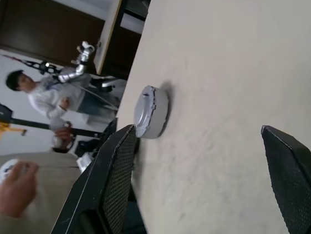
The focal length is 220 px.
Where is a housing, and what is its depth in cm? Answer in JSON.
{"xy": [149, 111], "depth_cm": 34.0}
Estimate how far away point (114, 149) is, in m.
0.080
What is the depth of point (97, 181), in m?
0.068
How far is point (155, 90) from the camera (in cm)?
35.6
